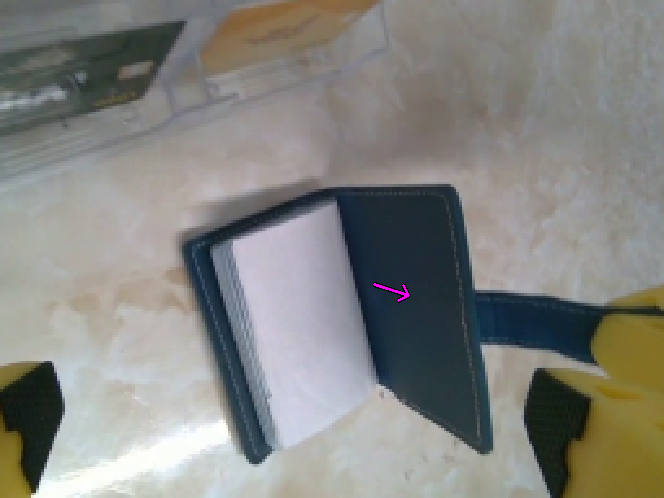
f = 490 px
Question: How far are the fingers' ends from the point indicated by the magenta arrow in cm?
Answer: 11.3 centimetres

